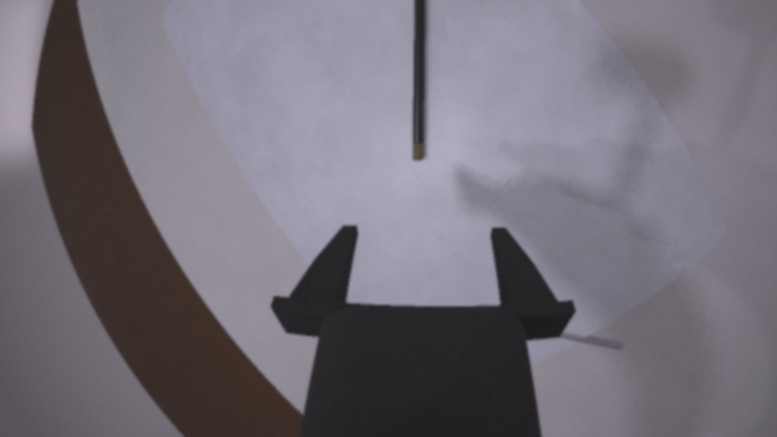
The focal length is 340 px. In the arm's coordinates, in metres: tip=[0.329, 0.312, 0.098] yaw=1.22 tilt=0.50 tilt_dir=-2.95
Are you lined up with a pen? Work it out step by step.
Pen: pixel (418, 75)
Spot straight below the gripper: (462, 186)
Error right in the picture ~ -0.031 m
Error up in the picture ~ 0.080 m
Picture right, in the arm's axes = (cos(yaw), sin(yaw)) = (cos(1.22), sin(1.22)) = (0.344, 0.939)
Picture up, in the arm's axes = (-sin(yaw), cos(yaw)) = (-0.939, 0.344)
Move = error right * picture right + error up * picture up = -0.031 * (0.344, 0.939) + 0.080 * (-0.939, 0.344) = (-0.086, -0.002) m
Goal = tip + move = (0.329, 0.312) + (-0.086, -0.002) = (0.243, 0.310) m
Length of the move = sqrt((-0.086)**2 + (-0.002)**2) = 0.086 m
Lined up (within 0.02 m)? 0.086 >= 0.02, so no
